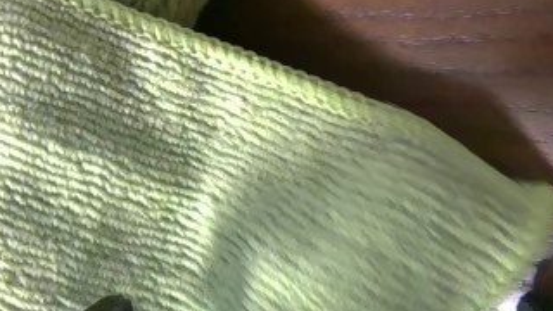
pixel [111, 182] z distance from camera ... 10.8 centimeters.
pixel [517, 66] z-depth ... 8.7 centimeters.
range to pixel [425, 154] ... 9.1 centimeters.
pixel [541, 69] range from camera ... 8.5 centimeters.
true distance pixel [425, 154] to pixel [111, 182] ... 5.8 centimeters.
